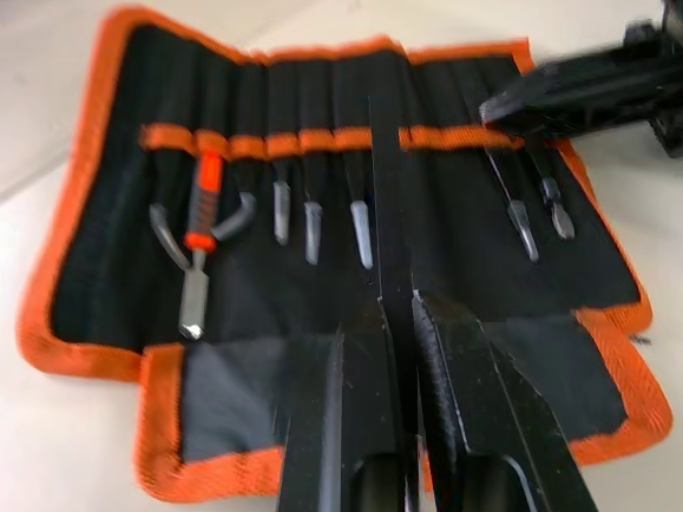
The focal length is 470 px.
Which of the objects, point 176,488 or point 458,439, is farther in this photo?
point 176,488

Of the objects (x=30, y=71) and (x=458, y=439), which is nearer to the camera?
(x=458, y=439)

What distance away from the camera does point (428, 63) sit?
0.785ft

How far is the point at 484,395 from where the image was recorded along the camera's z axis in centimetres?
6.4

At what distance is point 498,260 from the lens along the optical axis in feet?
0.57

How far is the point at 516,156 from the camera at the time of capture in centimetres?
20.3

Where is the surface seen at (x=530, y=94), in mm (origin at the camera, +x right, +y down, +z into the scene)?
(74, -63, 180)

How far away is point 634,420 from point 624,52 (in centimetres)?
13.8

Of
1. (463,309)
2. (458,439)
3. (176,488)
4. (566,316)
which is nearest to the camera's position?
(458,439)

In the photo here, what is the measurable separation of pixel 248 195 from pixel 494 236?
0.323 feet

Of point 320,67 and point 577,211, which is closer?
point 577,211

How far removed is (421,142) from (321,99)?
0.05 metres

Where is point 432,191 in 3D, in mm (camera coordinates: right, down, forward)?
(37, -26, 190)

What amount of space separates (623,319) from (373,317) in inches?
4.64

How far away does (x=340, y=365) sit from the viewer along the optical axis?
72 mm

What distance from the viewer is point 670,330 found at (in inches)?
6.40

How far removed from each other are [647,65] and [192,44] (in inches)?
7.78

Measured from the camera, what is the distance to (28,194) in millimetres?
185

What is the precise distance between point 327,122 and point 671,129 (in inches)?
5.67

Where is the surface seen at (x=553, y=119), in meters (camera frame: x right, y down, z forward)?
(0.086, -0.055, 0.186)

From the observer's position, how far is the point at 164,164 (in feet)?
0.60

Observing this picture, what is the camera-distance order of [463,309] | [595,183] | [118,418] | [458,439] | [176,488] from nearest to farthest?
[458,439]
[463,309]
[176,488]
[118,418]
[595,183]

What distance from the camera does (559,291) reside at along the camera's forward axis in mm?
169
